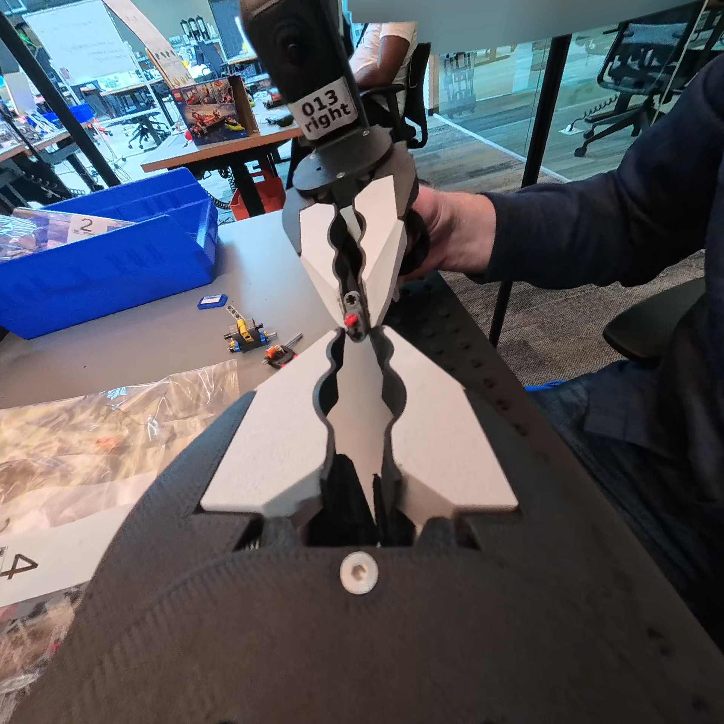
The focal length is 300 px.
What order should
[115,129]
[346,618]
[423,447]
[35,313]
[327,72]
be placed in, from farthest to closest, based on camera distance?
[115,129] > [35,313] > [327,72] > [423,447] > [346,618]

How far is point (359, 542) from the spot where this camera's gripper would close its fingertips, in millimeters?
131

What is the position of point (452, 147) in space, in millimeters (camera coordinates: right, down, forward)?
(830, -1975, 2793)

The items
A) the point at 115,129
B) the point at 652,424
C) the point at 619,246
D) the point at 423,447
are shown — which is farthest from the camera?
the point at 115,129

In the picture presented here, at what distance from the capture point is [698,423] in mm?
229

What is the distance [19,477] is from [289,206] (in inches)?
11.59

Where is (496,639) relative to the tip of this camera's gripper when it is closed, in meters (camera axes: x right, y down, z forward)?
(0.019, 0.054, -0.109)

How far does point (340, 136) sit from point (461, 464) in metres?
0.238

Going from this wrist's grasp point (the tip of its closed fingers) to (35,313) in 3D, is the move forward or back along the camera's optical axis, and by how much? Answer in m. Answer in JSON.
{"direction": "forward", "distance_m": 0.243}

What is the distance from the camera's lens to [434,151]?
2.803 metres

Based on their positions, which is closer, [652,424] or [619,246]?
[652,424]

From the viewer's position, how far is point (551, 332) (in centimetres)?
119.3

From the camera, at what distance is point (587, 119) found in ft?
8.101

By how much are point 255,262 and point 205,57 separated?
236.65 inches

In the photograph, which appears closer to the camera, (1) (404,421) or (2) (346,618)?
(2) (346,618)

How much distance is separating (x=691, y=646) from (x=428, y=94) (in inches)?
181.67

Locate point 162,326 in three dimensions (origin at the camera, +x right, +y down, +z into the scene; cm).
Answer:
(-25.4, -4.5, 38.6)

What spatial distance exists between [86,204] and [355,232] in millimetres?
539

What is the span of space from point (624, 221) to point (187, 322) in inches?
19.54

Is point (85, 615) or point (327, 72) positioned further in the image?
point (327, 72)

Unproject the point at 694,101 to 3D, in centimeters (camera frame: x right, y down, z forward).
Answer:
(25.9, -20.4, 23.7)

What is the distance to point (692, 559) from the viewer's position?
0.838 feet

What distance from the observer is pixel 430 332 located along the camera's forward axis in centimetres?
27.2

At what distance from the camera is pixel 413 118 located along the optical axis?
1.647 metres

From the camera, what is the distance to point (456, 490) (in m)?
0.066

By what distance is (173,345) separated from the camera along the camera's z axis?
14.02 inches

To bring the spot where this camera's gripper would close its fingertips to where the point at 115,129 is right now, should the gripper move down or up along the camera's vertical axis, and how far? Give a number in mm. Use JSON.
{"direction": "up", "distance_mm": 3260}
